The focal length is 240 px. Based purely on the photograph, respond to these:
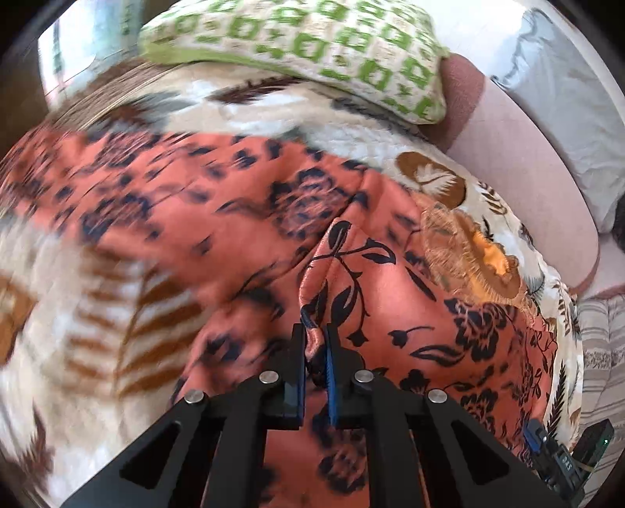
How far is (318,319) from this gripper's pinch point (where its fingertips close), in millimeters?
8

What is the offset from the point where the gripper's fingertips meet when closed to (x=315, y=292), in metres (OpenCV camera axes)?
(0.002, -0.022, 0.006)

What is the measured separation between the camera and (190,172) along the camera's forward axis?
0.161 m

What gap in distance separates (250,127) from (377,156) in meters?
0.151

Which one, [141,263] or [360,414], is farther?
[141,263]

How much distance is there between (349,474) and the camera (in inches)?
4.13

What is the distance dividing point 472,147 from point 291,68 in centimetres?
36.0

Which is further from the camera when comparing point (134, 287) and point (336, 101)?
point (336, 101)

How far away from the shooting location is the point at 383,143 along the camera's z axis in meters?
0.276

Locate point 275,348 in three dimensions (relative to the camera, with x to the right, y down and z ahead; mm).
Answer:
(-19, 43, 125)

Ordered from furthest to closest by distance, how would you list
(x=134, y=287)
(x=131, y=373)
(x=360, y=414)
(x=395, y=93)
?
(x=395, y=93) > (x=134, y=287) > (x=131, y=373) > (x=360, y=414)

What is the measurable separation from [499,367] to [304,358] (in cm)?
15.7

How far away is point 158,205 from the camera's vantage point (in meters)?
0.140

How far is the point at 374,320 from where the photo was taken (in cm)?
13.7

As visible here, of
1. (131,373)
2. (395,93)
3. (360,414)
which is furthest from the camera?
(395,93)

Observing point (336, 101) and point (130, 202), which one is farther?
point (336, 101)

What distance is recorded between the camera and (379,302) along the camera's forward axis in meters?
0.140

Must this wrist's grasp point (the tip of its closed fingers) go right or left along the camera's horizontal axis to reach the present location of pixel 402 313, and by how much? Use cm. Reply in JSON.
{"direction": "right", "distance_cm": 5.5}

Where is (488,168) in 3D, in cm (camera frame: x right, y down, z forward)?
(35.9, -20.5, 35.8)

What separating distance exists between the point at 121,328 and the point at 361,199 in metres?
0.198

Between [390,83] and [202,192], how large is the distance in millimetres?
283

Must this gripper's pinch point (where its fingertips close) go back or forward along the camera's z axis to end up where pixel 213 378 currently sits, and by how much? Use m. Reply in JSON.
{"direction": "back", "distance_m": 0.026}

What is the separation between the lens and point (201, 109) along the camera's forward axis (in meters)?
0.211

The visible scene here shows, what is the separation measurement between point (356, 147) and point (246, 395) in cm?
27.1

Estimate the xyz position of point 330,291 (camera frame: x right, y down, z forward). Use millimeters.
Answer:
(11, 13, 139)

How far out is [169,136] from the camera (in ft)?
0.583

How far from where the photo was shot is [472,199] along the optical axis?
0.312m
